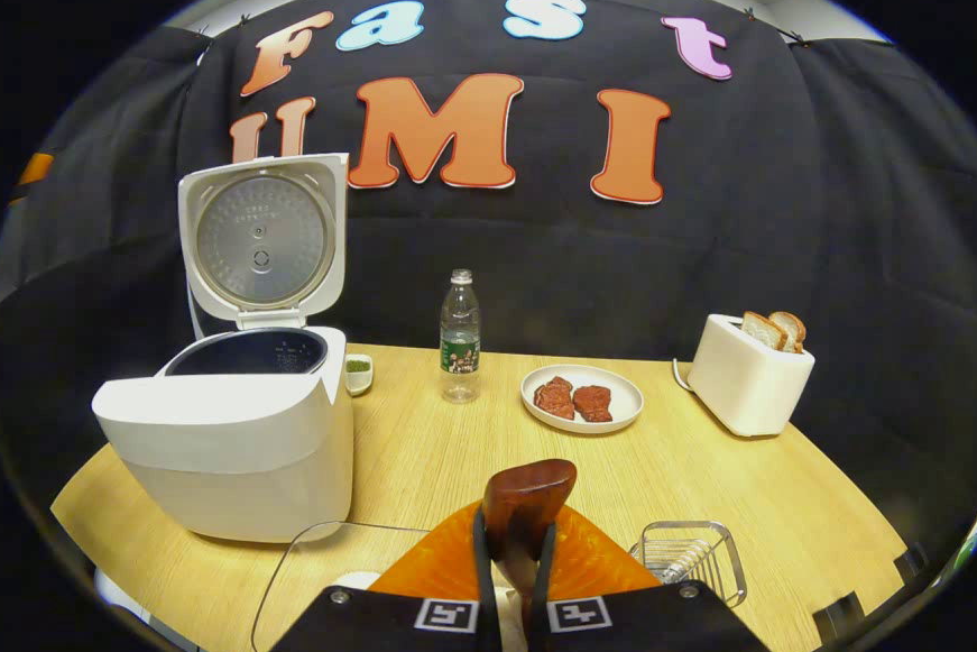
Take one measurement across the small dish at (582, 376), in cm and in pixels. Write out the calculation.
True span ≈ 20.5 cm
Edges: (522, 399), (643, 399)
Span in pixels = 643 - 522 = 121 px
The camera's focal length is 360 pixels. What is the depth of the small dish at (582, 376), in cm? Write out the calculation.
Depth = focal length * true span / span in pixels = 360 * 20.5 / 121 = 61.0 cm
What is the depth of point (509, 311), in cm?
77.6
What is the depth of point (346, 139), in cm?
58.7
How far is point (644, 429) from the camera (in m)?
0.51
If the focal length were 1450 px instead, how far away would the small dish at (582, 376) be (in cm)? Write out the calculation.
Depth = focal length * true span / span in pixels = 1450 * 20.5 / 121 = 245.7 cm
